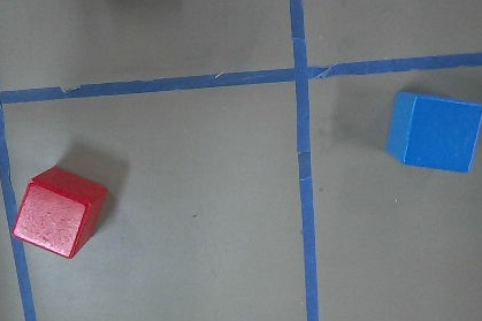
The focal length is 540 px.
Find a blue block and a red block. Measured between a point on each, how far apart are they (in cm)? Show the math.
Blue block: at (434, 130), depth ≈ 37.2 cm
Red block: at (61, 204), depth ≈ 39.4 cm
Difference across the image ≈ 27.1 cm
Depth difference = 39.4 - 37.2 = 2.2 cm
Total distance = sqrt(difference across the image^2 + depth difference^2) = sqrt(27.1^2 + 2.2^2) = 27.2 cm
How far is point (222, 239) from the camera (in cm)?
44.8
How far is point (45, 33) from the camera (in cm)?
41.7
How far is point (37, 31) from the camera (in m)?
0.417
